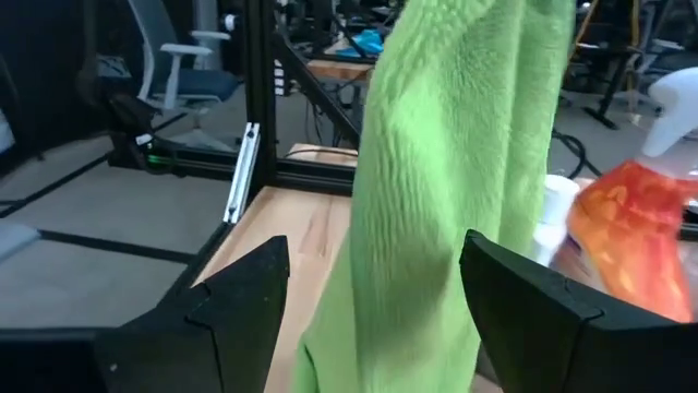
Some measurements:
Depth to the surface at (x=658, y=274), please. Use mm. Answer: 232
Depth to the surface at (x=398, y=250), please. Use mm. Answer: 104
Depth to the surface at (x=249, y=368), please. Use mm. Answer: 75
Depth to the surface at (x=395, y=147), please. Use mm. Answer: 96
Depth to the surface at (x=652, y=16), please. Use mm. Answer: 3384
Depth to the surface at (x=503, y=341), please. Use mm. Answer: 82
